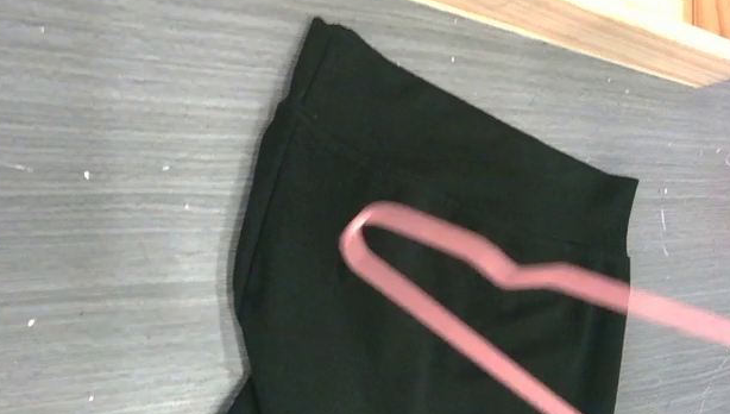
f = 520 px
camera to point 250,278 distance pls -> 10.9 inches
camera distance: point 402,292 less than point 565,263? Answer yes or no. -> yes
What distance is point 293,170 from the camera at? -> 11.0 inches
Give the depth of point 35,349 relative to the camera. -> 9.8 inches
